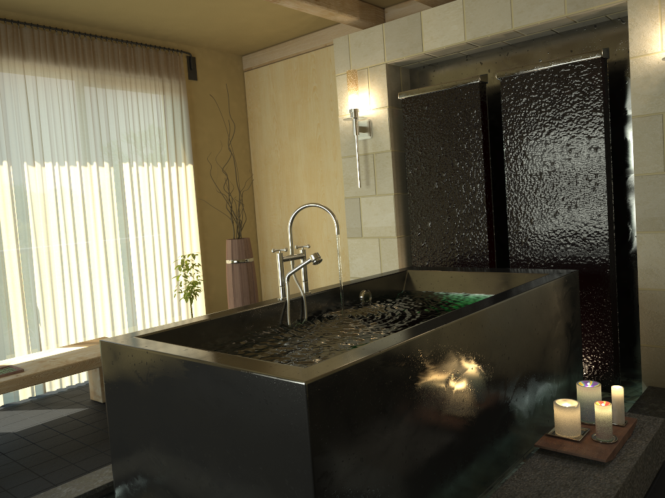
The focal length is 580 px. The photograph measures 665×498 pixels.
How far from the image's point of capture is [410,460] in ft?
6.00

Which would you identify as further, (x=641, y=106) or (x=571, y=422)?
(x=641, y=106)

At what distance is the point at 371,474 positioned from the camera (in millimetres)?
1674

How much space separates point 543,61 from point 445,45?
0.67 meters

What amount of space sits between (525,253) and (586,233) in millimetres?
387

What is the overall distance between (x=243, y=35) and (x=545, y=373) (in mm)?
3626

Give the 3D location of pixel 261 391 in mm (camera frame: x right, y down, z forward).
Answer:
(-196, 416, 1584)

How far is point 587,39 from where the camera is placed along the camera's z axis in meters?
3.46

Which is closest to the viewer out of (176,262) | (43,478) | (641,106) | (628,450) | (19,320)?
(628,450)

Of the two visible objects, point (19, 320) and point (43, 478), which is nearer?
point (43, 478)

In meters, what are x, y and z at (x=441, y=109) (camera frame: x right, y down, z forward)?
(0.73, -0.87, 3.82)

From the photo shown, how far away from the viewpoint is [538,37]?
3.64 m

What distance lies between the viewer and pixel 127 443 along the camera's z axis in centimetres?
210

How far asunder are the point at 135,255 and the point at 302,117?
1.83 meters

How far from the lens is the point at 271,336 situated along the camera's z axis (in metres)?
2.51

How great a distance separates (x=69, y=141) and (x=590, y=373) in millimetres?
3814

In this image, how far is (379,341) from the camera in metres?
1.83

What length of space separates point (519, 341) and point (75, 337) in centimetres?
320

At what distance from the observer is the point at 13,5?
12.5 ft

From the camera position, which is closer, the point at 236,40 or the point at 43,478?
the point at 43,478

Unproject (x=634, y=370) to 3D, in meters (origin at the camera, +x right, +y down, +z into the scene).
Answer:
(1.82, 0.79, 3.47)

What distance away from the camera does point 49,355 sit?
351 cm

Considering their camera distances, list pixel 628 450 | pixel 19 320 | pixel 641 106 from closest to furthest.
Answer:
pixel 628 450 → pixel 641 106 → pixel 19 320
